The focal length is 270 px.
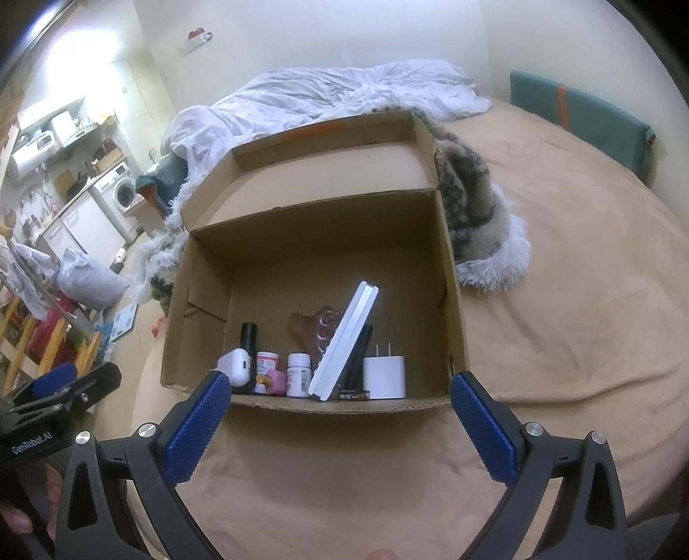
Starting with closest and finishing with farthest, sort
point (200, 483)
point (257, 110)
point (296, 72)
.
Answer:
point (200, 483), point (257, 110), point (296, 72)

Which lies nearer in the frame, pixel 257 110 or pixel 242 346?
pixel 242 346

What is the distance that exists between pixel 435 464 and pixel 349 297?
0.205m

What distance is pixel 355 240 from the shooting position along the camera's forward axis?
0.985 ft

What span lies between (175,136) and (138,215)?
427 millimetres

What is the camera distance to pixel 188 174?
1.729 feet

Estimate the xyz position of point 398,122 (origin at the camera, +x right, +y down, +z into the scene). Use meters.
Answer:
(0.079, -0.250, 0.312)

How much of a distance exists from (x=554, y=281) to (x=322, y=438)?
351 mm

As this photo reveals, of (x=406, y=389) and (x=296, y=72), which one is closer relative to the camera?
(x=406, y=389)

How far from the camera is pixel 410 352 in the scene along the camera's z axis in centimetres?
27.1

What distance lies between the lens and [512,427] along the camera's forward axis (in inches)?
2.49

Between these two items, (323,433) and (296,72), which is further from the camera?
(296,72)

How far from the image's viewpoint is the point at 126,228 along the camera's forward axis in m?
2.031

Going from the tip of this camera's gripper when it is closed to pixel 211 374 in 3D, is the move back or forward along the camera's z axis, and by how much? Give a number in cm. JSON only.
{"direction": "back", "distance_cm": 3.0}

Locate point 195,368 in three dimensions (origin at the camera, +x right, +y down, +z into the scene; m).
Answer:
(-0.173, 0.082, 0.269)

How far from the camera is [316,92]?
3.508 ft

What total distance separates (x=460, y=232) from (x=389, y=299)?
0.137 meters

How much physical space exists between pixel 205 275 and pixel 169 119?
375.0 cm

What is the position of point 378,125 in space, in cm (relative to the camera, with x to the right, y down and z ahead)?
(5.1, -24.7, 32.0)

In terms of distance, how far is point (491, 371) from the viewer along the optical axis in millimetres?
241

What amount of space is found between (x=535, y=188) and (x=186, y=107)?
1954mm

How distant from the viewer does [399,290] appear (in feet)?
0.983

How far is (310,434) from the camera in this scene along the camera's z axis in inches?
9.62

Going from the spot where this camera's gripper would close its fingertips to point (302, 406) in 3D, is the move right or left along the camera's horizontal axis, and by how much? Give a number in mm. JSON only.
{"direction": "left", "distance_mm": 34}

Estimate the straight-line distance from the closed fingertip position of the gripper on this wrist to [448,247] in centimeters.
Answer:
13.1

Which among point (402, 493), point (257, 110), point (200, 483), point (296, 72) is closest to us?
point (402, 493)

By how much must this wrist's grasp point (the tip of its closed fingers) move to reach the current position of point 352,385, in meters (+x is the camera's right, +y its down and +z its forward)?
(0.008, 0.049, 0.122)
